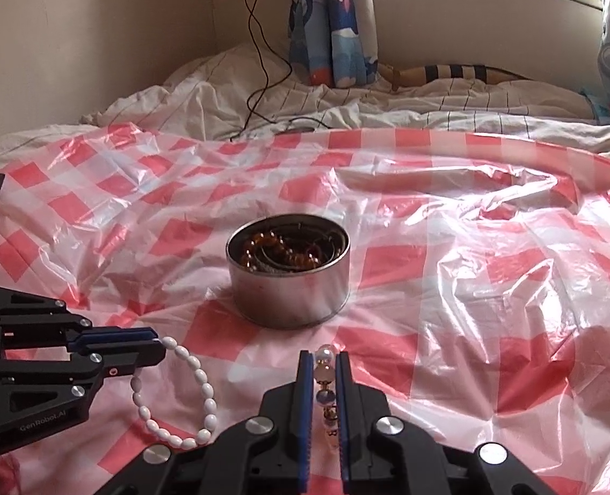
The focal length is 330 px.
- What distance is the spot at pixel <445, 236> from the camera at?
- I'd say 293 millimetres.
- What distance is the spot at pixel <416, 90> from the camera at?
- I'd say 774 millimetres.
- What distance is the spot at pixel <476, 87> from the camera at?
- I'd say 718 millimetres.
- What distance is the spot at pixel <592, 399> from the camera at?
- I'd say 130 millimetres.
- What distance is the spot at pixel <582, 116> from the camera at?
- I'd say 580 millimetres.
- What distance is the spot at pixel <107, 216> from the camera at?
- I'd say 411 millimetres.
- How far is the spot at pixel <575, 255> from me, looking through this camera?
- 223 millimetres from the camera.
